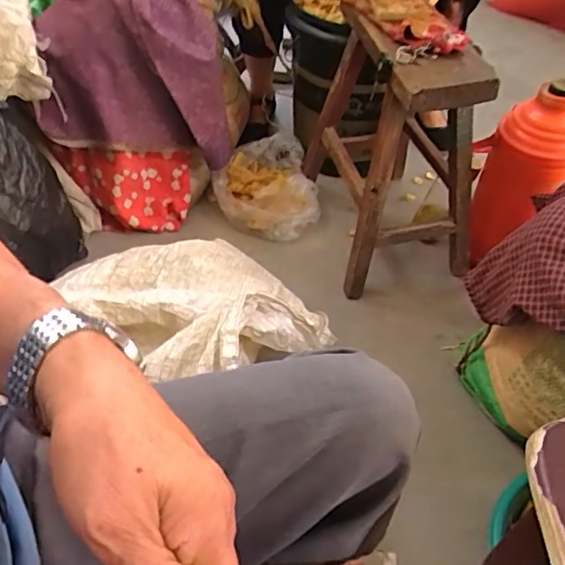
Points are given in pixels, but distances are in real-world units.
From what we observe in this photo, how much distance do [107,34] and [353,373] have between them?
849 millimetres

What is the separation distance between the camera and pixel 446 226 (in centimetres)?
105.0

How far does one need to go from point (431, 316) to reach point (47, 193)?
0.754 metres

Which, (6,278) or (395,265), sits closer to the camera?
(6,278)

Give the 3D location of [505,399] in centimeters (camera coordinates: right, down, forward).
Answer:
(33.8, 17.7, 83.3)

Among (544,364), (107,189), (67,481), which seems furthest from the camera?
(107,189)

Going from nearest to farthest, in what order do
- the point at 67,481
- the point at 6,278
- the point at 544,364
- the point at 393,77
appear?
the point at 67,481 < the point at 6,278 < the point at 544,364 < the point at 393,77

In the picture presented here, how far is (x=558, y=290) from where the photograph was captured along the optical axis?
0.648 meters

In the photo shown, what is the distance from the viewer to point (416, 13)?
0.935m

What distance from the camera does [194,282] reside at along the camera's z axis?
769 mm

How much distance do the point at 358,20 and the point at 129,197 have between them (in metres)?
0.563

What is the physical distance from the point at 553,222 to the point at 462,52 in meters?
0.328

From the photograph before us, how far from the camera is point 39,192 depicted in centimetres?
99.2

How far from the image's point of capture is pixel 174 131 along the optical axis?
109.4cm

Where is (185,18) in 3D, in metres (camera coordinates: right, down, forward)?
(-0.167, -0.457, 0.964)

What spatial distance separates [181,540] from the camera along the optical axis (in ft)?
0.721

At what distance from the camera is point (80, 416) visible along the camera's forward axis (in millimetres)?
232

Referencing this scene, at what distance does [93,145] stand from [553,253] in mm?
862

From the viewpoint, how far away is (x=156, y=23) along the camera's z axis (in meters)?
0.969

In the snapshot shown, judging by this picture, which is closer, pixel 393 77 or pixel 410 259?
pixel 393 77

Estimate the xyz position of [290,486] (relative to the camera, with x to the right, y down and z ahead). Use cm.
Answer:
(0.6, 14.4, 39.0)

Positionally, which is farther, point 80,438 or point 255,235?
point 255,235

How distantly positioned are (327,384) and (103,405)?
7.71 inches
